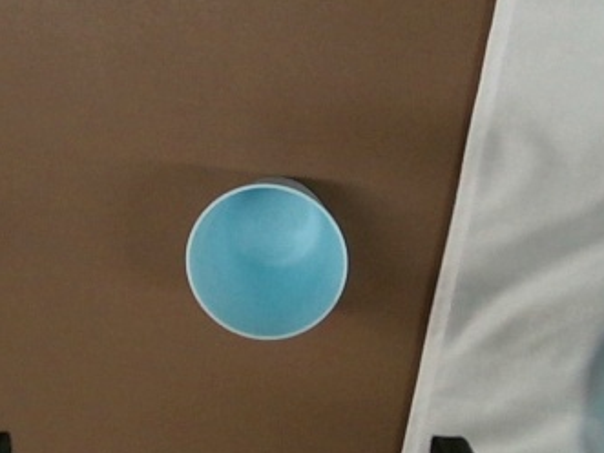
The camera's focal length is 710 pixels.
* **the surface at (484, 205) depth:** 41.3 centimeters.
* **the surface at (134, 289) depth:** 42.7 centimeters.
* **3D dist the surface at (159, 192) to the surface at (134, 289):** 6.2 centimeters.
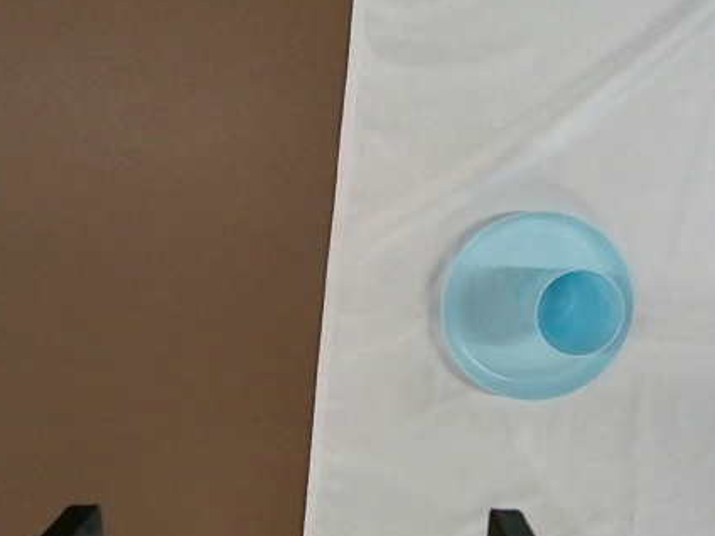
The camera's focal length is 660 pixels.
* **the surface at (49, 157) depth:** 61.7 centimeters.
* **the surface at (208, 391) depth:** 64.9 centimeters.
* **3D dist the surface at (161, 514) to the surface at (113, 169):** 35.6 centimeters.
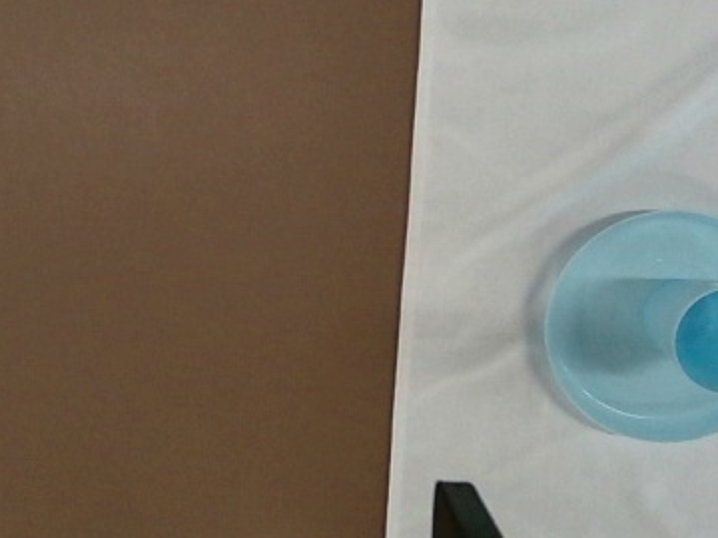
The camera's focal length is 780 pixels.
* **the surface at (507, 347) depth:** 65.7 centimeters.
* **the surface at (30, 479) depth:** 67.6 centimeters.
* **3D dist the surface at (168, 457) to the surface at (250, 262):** 19.1 centimeters.
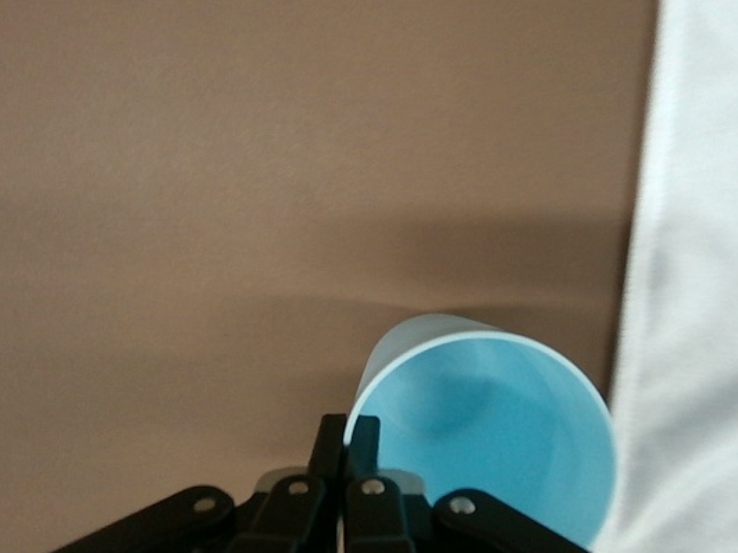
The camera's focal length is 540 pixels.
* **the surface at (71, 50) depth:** 23.1 centimeters.
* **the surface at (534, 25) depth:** 21.9 centimeters.
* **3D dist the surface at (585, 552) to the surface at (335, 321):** 15.7 centimeters.
